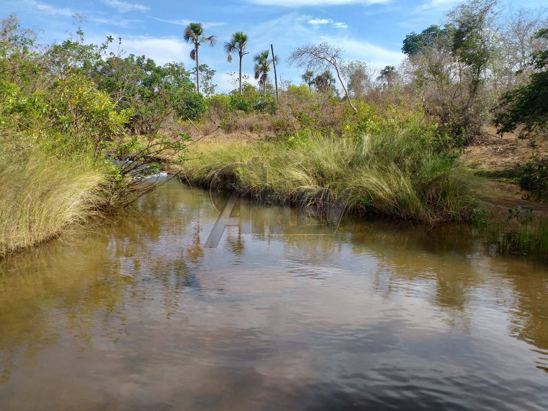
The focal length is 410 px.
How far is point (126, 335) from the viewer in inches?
123

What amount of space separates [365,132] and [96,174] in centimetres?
665

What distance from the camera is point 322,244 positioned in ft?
19.9

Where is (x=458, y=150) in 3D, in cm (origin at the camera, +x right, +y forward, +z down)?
(423, 945, -125)

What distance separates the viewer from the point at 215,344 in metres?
3.00

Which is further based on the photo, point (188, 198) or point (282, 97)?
point (282, 97)

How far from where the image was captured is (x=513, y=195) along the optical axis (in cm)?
914

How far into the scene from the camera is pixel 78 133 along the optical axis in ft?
24.2

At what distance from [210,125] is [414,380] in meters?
21.6

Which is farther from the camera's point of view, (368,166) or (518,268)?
(368,166)

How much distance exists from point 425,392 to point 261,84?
145 feet

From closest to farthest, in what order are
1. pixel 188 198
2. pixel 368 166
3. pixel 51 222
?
pixel 51 222 → pixel 368 166 → pixel 188 198

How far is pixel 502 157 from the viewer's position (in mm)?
13241

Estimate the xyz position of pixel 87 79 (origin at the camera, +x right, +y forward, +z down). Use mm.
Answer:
(-3841, 8577, -2605)

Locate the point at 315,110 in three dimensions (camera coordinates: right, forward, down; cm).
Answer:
(131, 1299, -297)

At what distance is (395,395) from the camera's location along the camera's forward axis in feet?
8.07

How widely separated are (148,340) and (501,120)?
922 centimetres

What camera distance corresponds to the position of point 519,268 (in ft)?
15.7

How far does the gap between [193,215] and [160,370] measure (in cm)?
573

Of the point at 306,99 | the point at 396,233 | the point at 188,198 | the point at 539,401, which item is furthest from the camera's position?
the point at 306,99

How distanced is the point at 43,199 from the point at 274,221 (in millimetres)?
3887

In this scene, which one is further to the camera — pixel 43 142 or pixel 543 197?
pixel 543 197

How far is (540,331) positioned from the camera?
3.25m
